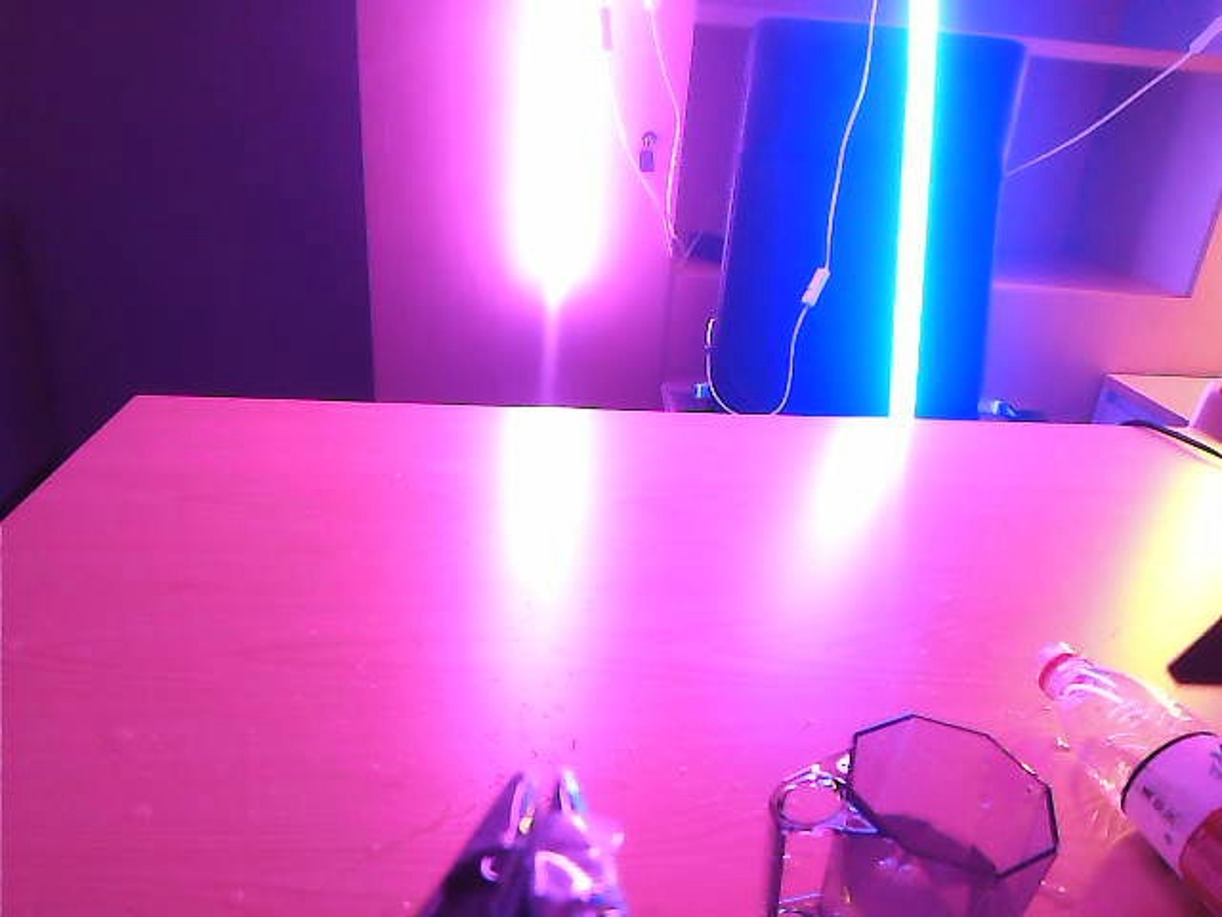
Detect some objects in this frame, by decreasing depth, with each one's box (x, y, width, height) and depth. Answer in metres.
1. white shelf: [997, 52, 225, 244]; 1.618 m
2. black object: [684, 231, 42, 35]; 1.518 m
3. blue panel: [712, 19, 311, 397]; 1.269 m
4. plastic bottle: [1039, 644, 183, 273]; 0.430 m
5. clear glass mug: [769, 714, 289, 203]; 0.334 m

